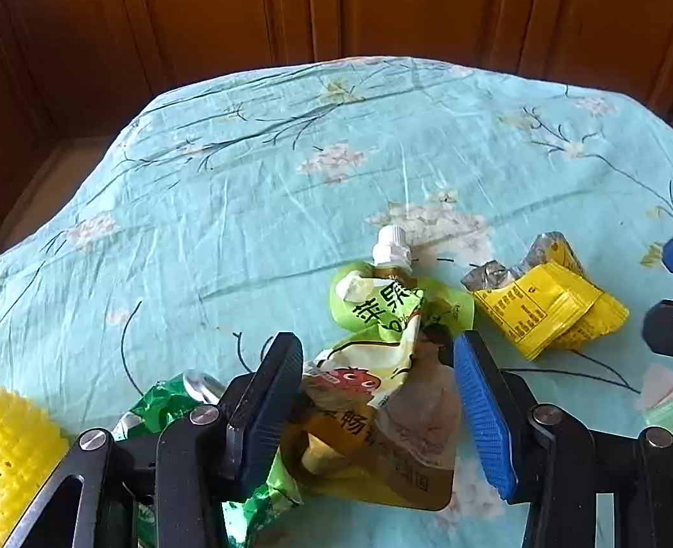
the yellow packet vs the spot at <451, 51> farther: the spot at <451, 51>
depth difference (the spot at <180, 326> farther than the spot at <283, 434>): 0.086 metres
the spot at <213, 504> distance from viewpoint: 0.060 metres
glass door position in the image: not visible
